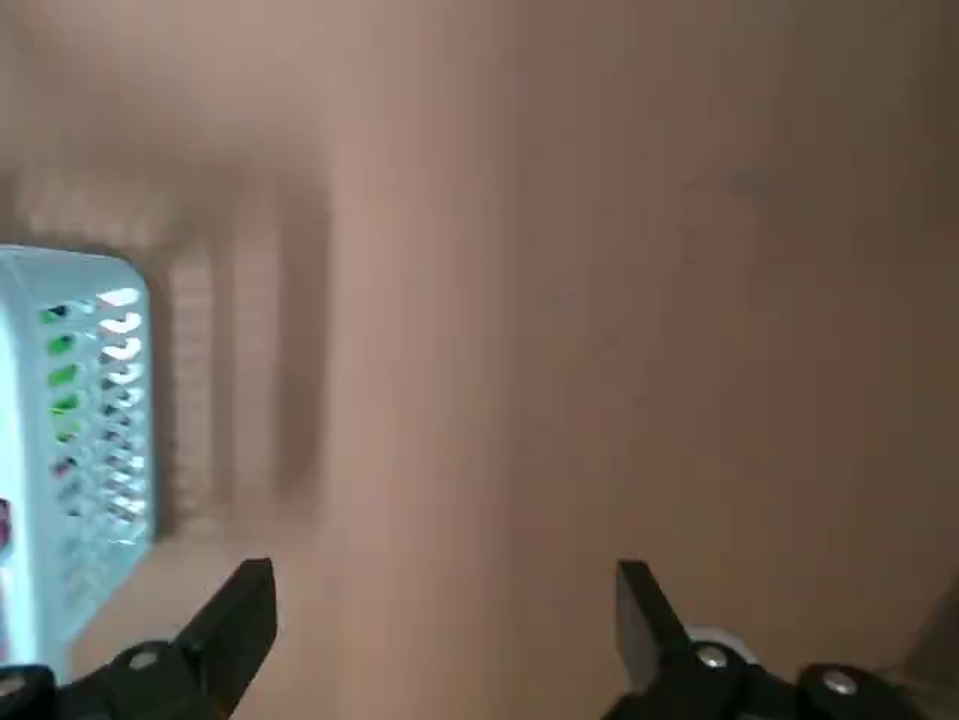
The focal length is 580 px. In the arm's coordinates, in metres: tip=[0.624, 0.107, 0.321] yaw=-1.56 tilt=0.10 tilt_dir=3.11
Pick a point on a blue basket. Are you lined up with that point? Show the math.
Blue basket: at (75, 308)
Spot straight below the gripper: (473, 347)
Offset right in the image ≈ -0.241 m
Offset up in the image ≈ 0.046 m
Image right, in the arm's axes = (cos(yaw), sin(yaw)) = (cos(-1.56), sin(-1.56)) = (0.011, -1.000)
Image up, in the arm's axes = (-sin(yaw), cos(yaw)) = (1.000, 0.011)
Move = offset right × image right + offset up × image up = -0.241 × (0.011, -1.000) + 0.046 × (1.000, 0.011) = (0.043, 0.242) m
New position = tip + move = (0.624, 0.107) + (0.043, 0.242) = (0.667, 0.349) m
Length of the move = √(0.043² + 0.242²) = 0.246 m
Lined up (within 0.02 m)? 0.246 ≥ 0.02, so no
